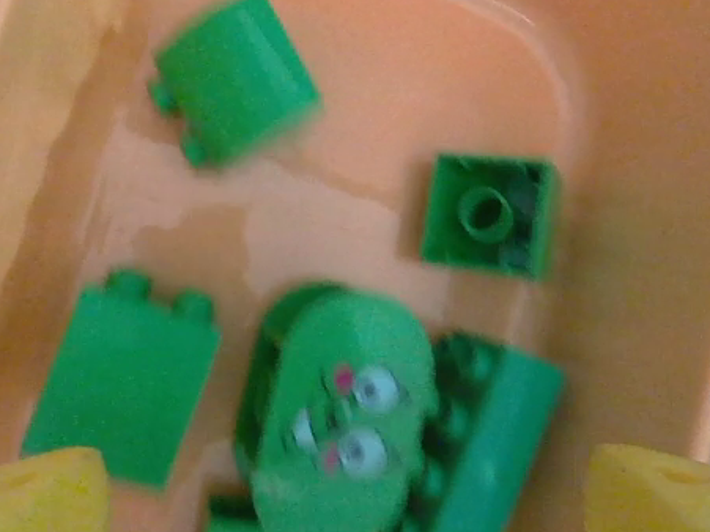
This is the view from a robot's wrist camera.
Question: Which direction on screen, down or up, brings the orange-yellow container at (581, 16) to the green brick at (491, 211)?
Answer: down

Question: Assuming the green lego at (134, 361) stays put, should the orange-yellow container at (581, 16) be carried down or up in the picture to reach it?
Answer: down

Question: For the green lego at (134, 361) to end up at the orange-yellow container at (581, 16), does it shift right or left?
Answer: right

